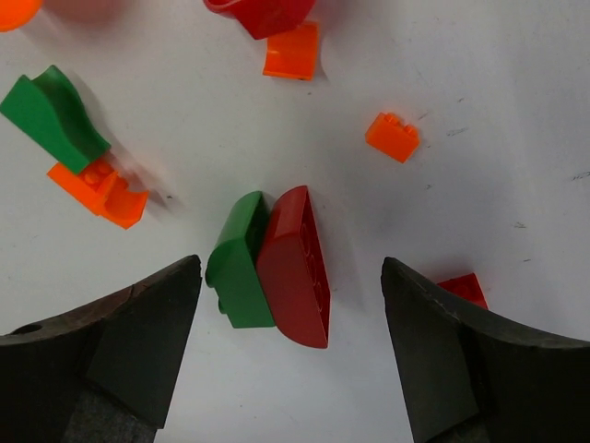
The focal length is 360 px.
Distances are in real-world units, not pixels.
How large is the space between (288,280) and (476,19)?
4.03 inches

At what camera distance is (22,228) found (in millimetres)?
176

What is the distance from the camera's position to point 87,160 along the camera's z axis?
0.435 ft

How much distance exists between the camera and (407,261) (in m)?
0.162

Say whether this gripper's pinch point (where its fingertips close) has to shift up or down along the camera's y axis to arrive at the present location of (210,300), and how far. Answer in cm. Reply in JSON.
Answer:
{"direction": "down", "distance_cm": 2.4}

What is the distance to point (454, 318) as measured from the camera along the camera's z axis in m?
0.082

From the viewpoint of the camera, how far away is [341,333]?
196mm

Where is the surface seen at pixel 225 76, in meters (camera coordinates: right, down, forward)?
(-0.026, -0.049, 0.123)

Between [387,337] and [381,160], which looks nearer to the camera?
[381,160]

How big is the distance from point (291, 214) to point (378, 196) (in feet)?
0.121

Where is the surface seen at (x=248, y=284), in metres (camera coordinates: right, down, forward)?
(-0.020, 0.024, 0.136)

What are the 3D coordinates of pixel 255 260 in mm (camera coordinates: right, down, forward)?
(-17, 15, 131)

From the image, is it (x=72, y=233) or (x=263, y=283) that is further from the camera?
(x=72, y=233)

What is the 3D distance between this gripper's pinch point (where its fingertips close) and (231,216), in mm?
31

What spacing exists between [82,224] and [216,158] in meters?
0.080

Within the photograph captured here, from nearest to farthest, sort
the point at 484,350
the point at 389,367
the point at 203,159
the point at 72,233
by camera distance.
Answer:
the point at 484,350, the point at 203,159, the point at 72,233, the point at 389,367

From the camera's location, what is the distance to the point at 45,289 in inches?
7.96

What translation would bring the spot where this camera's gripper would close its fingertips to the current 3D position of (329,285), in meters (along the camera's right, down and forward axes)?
(0.019, 0.013, 0.027)

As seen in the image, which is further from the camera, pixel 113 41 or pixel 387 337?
pixel 387 337

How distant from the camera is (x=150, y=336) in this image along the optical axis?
0.102m

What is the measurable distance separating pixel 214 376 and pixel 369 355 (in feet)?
0.339

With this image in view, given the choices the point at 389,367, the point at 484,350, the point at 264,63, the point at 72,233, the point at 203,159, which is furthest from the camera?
the point at 389,367

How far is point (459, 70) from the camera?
0.114m

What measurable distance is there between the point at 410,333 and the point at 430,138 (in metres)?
0.067

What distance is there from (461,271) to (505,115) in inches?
2.81

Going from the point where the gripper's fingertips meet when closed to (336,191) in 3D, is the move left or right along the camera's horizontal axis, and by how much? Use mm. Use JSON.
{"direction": "right", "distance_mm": 19}

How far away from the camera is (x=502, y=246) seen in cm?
15.2
